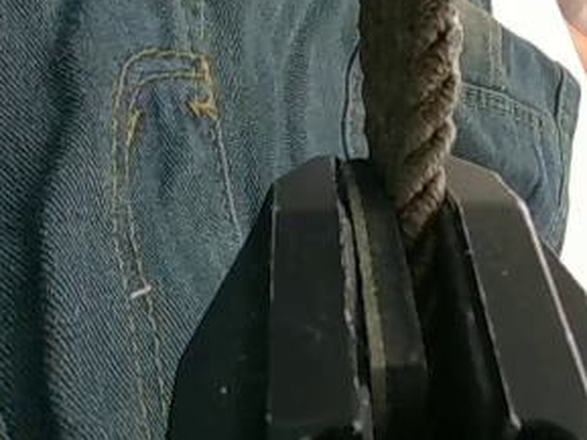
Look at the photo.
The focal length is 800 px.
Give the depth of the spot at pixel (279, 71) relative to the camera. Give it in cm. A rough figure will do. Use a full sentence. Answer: The scene depth at the spot at pixel (279, 71) is 23 cm.
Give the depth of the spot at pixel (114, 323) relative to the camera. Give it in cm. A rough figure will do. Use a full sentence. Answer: The scene depth at the spot at pixel (114, 323) is 16 cm.
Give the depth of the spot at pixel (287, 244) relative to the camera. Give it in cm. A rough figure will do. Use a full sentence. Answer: The scene depth at the spot at pixel (287, 244) is 7 cm.
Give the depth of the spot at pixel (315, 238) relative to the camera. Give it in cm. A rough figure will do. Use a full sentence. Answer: The scene depth at the spot at pixel (315, 238) is 7 cm.
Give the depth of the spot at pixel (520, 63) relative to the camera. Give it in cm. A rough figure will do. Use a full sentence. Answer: The scene depth at the spot at pixel (520, 63) is 39 cm.
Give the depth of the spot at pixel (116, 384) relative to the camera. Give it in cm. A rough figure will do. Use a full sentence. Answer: The scene depth at the spot at pixel (116, 384) is 16 cm.
